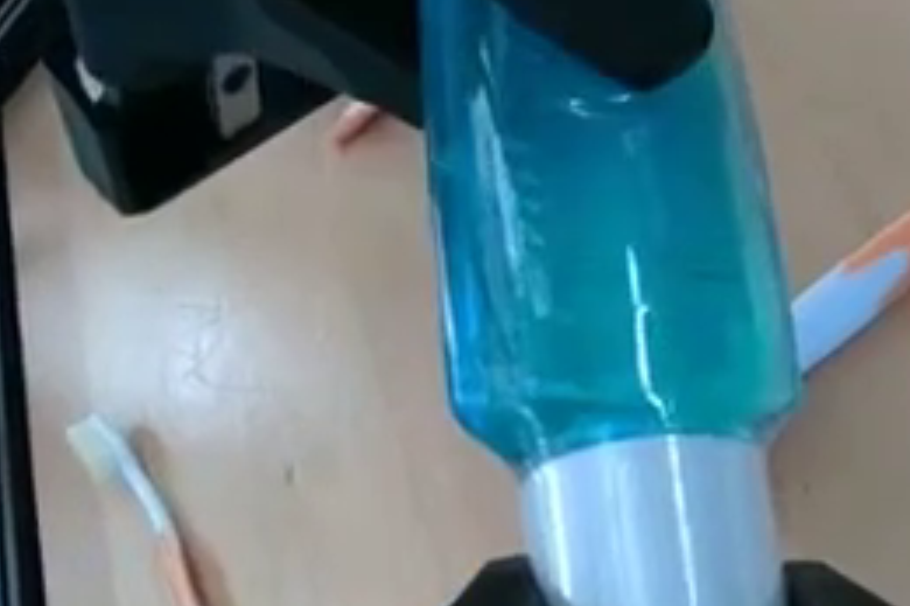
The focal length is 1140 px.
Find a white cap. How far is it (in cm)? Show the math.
Location: (642, 555)
Endpoints: (535, 576), (778, 545)
Size in the image = √((778 − 535)² + (576 − 545)²) = 245 px
Physical size ≈ 2.1 cm
Distance = focal length × physical size / size in the image = 1140 × 2.1 / 245 = 9.8 cm
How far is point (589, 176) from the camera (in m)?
0.106
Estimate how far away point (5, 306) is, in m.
0.502
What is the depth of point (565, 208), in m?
0.105
